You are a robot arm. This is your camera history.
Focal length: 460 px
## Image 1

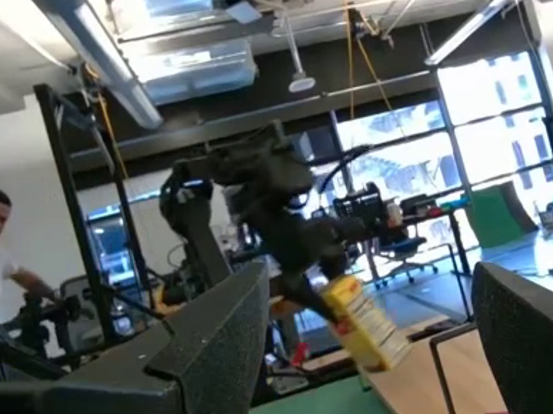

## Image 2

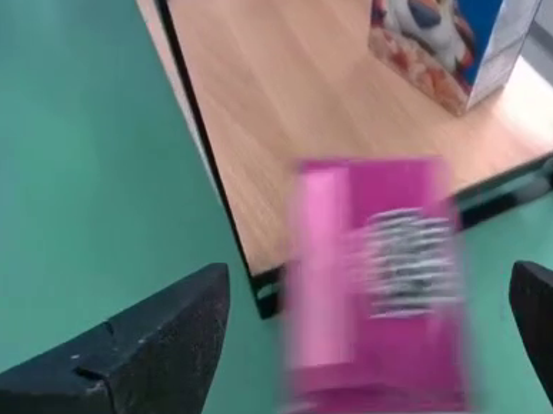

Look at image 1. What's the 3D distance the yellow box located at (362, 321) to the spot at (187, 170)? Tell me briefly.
Roughly 36.9 centimetres.
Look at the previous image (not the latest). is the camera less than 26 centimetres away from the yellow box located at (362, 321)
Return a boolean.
false
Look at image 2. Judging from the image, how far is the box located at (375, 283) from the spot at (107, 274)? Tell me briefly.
approx 18.6 centimetres
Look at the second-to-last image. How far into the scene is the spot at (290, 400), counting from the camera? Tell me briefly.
Looks like 75.2 centimetres.
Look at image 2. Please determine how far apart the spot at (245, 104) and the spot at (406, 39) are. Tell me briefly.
Roughly 9.2 centimetres in a straight line.
